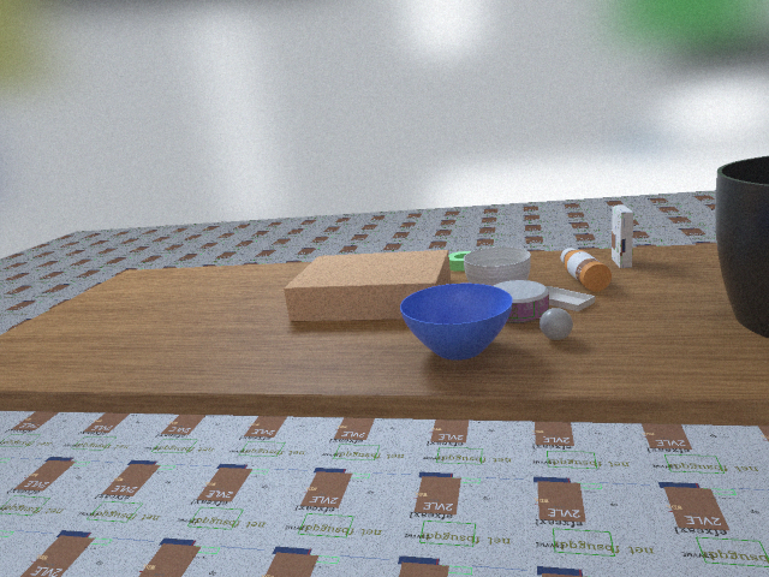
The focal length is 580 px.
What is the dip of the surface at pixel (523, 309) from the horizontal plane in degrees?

Approximately 90 degrees.

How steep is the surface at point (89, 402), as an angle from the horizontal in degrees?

Approximately 90 degrees.

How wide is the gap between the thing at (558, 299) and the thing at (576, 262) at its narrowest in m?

Approximately 0.025 m.

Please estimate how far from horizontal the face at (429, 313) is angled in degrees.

Approximately 59 degrees.

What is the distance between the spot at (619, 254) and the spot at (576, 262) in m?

Approximately 0.104 m.

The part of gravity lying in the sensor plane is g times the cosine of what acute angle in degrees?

Approximately 19 degrees.

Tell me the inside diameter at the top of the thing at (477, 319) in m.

Approximately 0.134 m.

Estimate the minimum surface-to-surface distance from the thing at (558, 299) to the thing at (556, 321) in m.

Approximately 0.074 m.

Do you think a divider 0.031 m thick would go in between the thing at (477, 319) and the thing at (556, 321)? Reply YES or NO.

YES.

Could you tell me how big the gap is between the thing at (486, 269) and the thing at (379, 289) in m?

Approximately 0.028 m.

